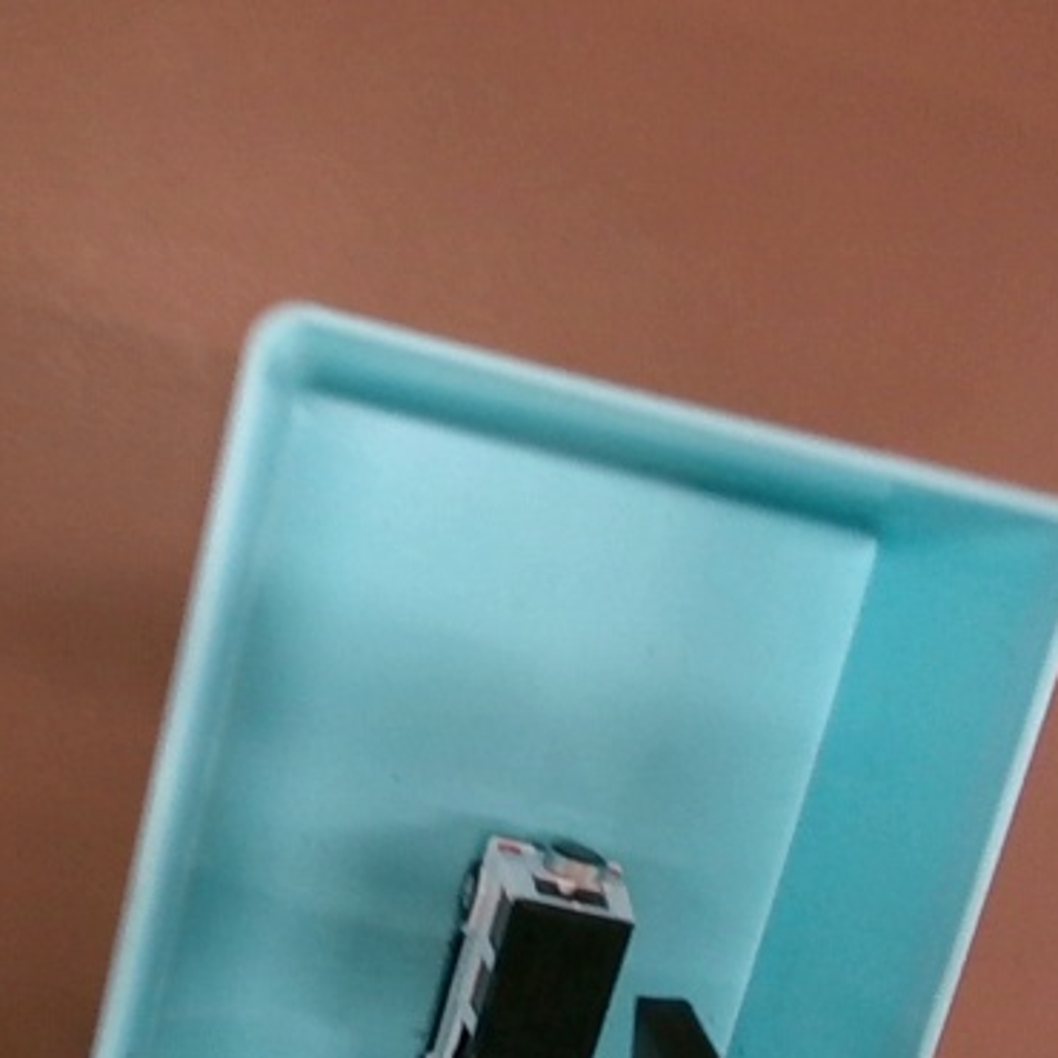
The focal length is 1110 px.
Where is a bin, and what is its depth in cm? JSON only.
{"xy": [956, 707], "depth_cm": 34.4}
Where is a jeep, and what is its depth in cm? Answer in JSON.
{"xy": [527, 1005], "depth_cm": 36.5}
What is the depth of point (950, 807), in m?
0.34
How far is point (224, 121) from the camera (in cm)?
37.2
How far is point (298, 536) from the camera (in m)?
0.39
